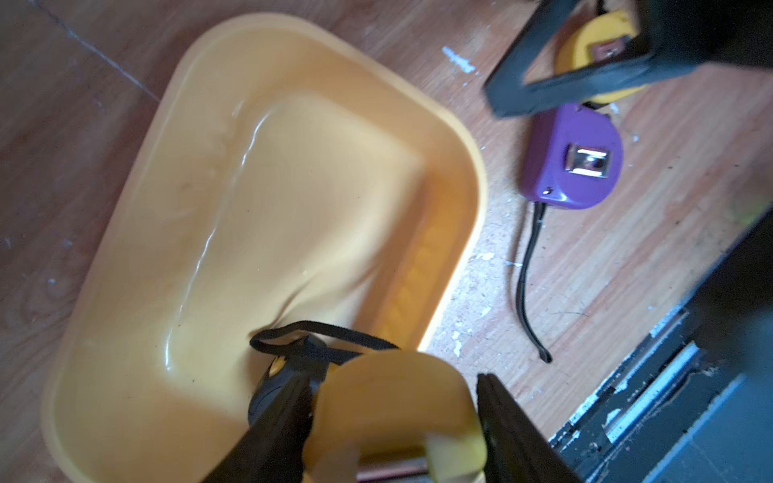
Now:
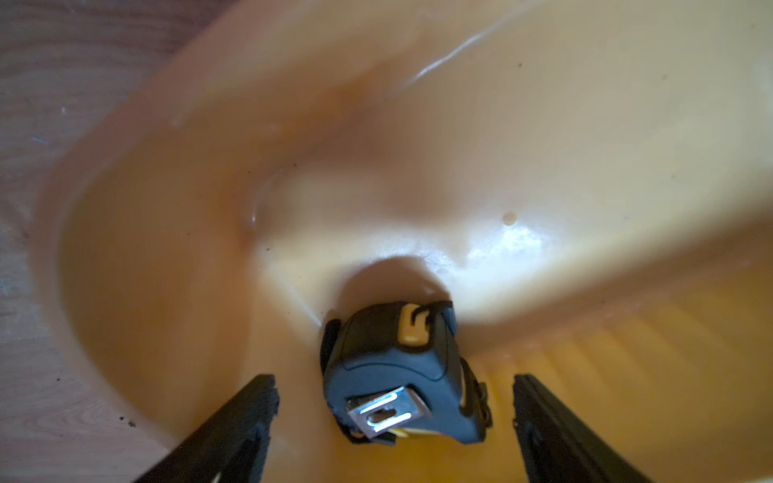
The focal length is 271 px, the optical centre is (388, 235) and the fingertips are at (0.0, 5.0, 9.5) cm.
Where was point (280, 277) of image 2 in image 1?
[209, 393]
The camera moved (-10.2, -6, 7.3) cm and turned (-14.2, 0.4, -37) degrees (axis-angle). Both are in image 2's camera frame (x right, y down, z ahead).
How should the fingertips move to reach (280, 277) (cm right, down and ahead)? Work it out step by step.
Same point in image 1: (209, 393)
Lens distortion: small
Without the rotation = (209, 393) rotated by (14.2, -0.4, 37) degrees = (180, 190)
Parallax in x = 180 − 280 = -100 px
Pixels from centre = 180 − 388 = -208 px
Depth = (focal length × move right − pixels from centre × move ahead) / parallax = (271 × (-10.2) − (-208) × 7.3) / (-100) = (-2764.2 − (-1518.4)) / (-100) = -1245.8 / (-100) = 12.5 cm
Right of the camera = (x − centre x) × depth / focal length = (280 − 388) × 12.5 / 271 = -5.0 cm
Down from the camera = (y − centre y) × depth / focal length = (277 − 235) × 12.5 / 271 = 1.9 cm
From the fingertips = (right, down, depth) − fingertips = (-5.0, 1.9, 12.5) − (0.0, 5.0, 9.5) = (-5.0, -3.1, 3.0) cm
If I closed now, would that point be between the fingertips? no
